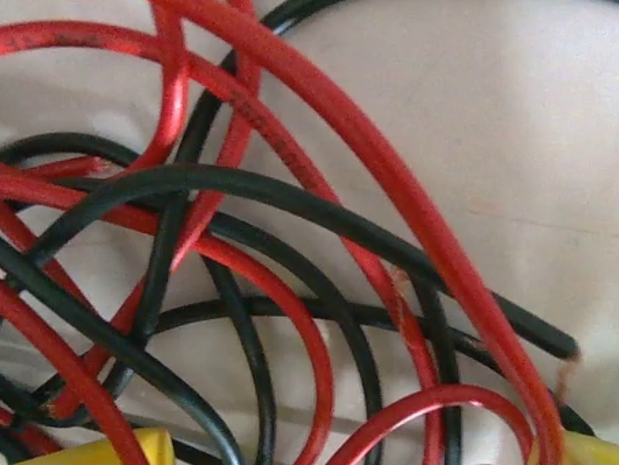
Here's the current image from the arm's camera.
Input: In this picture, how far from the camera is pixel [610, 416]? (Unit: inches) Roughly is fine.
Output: It's about 3 inches away.
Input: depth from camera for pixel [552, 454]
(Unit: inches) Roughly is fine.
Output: 3 inches from the camera.
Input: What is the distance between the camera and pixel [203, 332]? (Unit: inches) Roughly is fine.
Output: Roughly 4 inches.
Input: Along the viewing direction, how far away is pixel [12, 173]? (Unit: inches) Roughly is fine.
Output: Its depth is about 4 inches.
